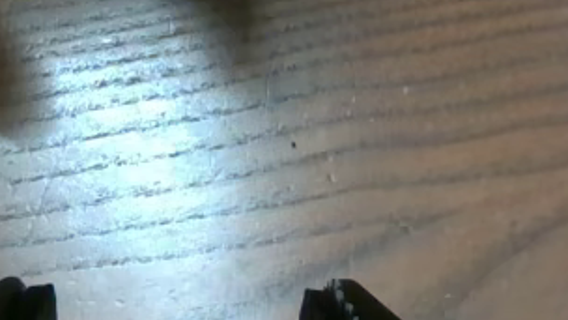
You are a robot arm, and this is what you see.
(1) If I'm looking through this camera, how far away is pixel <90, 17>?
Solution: 0.101m.
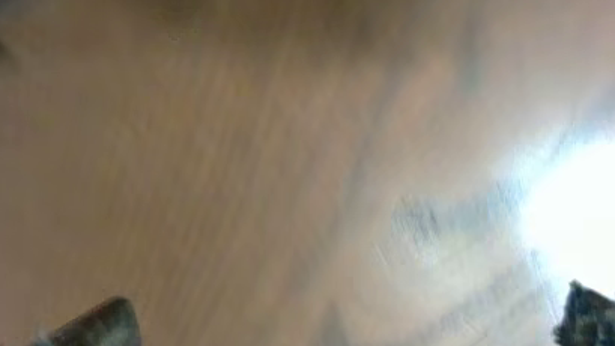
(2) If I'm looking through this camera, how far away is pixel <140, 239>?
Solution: 0.202m.
